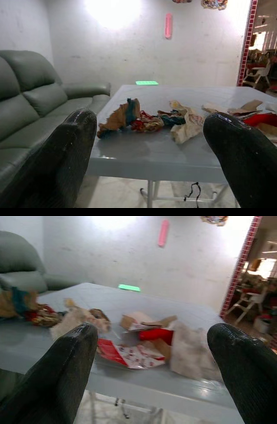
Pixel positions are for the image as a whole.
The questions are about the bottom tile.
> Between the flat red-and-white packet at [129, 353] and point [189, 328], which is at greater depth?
Point [189, 328].
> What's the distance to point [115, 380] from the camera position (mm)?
About 328 mm.
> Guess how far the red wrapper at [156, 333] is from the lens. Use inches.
About 18.2 in.
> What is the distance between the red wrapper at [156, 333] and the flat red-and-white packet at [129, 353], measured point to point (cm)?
About 9.7 cm.
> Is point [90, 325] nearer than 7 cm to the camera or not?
Nope.
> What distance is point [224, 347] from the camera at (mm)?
About 84 mm.
